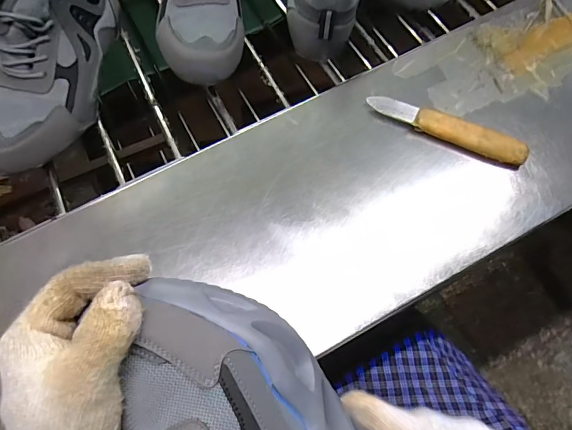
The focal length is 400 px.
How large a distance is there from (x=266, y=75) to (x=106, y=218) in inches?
10.11

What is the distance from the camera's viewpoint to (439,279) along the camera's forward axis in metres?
0.36

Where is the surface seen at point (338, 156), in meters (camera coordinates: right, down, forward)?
(0.054, -0.060, 0.409)

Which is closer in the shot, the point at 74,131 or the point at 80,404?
the point at 80,404

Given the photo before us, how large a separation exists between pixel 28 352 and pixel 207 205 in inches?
8.00

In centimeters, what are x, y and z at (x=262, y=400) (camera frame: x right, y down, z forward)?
(-1.4, 10.9, 23.5)

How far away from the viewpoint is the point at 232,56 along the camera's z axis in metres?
0.47

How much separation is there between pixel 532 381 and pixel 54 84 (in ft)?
3.77

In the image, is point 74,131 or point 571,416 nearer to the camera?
point 74,131

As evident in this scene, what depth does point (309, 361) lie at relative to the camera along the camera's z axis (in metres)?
0.27

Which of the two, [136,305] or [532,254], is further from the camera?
[532,254]

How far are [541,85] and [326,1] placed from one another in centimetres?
24.8

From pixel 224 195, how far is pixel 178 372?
0.20 meters

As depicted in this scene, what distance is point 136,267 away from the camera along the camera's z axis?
25.6 cm

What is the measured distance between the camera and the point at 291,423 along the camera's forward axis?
240mm

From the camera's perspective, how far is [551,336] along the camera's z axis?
39.51 inches

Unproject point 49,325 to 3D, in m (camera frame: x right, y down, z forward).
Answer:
(-0.139, 0.065, 0.233)

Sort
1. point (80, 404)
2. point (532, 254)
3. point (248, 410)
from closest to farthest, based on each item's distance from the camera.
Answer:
point (80, 404)
point (248, 410)
point (532, 254)

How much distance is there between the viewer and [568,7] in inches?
18.47

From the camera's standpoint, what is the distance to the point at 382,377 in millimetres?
444

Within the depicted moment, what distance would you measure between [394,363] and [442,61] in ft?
1.13

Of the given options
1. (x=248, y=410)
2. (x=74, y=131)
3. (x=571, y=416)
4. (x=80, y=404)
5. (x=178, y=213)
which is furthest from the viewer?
(x=571, y=416)

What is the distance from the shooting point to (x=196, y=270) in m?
0.37
